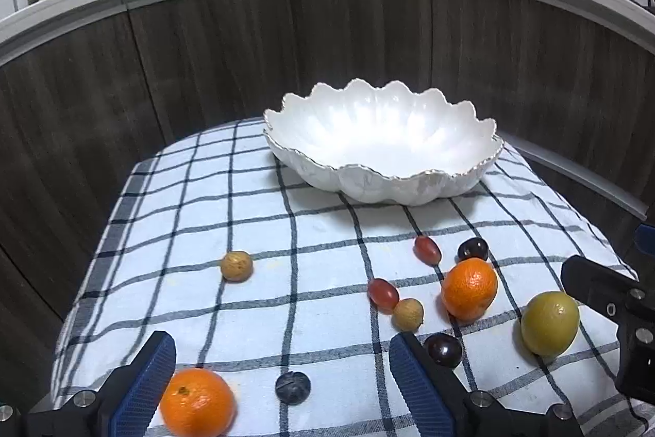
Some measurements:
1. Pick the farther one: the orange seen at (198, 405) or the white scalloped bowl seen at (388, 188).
That would be the white scalloped bowl.
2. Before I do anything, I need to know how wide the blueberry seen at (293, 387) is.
Around 23 mm, I'd say.
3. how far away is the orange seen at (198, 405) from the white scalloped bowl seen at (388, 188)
The distance is about 223 mm.
